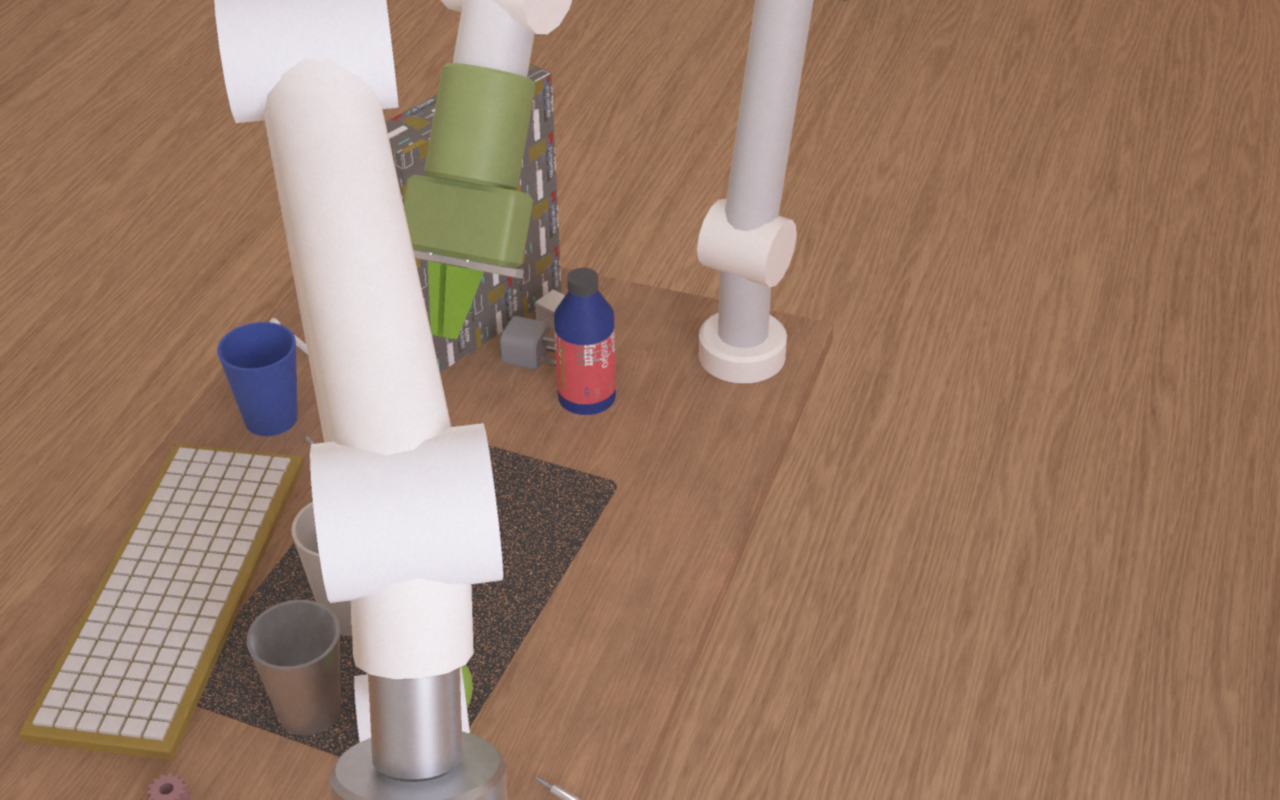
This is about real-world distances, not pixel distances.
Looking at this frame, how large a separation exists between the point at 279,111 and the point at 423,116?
2.688ft

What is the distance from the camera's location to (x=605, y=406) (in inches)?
65.79

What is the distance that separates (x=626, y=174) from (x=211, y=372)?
0.950 meters

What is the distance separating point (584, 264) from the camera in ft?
10.196

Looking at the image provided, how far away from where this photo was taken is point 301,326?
178.2 cm

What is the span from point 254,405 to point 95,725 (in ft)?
1.232

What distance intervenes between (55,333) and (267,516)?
5.233 ft

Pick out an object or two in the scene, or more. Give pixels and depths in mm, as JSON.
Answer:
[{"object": "keyboard", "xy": [165, 605], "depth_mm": 1452}, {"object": "plug", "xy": [526, 343], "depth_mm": 1699}]

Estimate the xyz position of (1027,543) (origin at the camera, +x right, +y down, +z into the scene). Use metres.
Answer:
(0.596, 0.221, 2.545)

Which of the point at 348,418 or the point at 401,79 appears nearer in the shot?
the point at 348,418

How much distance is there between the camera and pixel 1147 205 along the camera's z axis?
324.7 centimetres

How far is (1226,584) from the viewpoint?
2478 mm

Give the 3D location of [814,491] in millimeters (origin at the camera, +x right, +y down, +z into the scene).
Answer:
(278, 146, 2636)

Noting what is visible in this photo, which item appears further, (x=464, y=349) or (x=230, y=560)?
(x=464, y=349)

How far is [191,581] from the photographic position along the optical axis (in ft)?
4.843

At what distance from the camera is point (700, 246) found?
1629 mm

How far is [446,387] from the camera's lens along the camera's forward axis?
1.703 m

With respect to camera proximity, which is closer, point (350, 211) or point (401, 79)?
point (350, 211)
